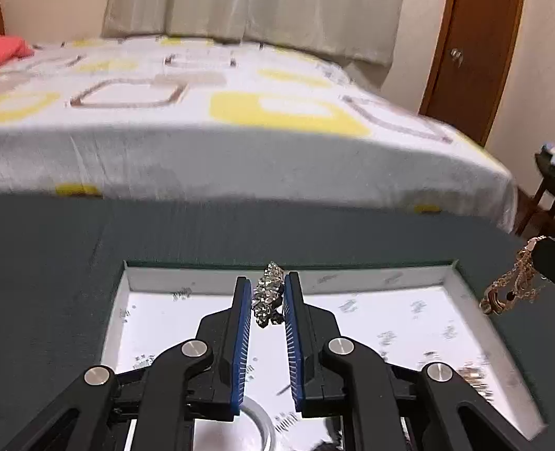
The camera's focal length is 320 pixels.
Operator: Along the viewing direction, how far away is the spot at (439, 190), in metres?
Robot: 0.509 metres.
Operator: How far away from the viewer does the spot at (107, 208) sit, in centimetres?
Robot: 37.4 centimetres.
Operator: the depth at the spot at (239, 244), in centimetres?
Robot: 36.1 centimetres.
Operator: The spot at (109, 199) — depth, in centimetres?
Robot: 39.4 centimetres.
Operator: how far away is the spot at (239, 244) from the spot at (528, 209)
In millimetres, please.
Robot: 1685 millimetres.
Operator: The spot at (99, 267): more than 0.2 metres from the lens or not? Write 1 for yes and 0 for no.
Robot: 1
